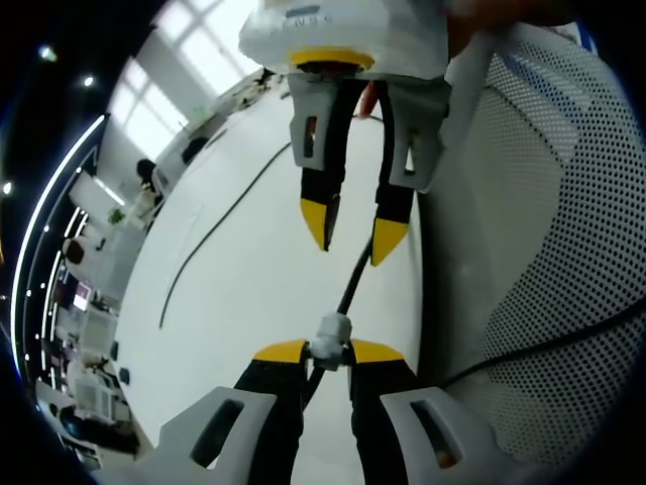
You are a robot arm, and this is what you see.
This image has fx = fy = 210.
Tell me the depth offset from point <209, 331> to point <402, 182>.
-20 cm
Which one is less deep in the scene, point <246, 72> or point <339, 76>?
Point <339, 76>
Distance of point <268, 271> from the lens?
31 cm
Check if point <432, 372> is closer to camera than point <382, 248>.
No
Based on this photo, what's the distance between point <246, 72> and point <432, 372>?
263 cm
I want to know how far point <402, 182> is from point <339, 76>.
7 cm
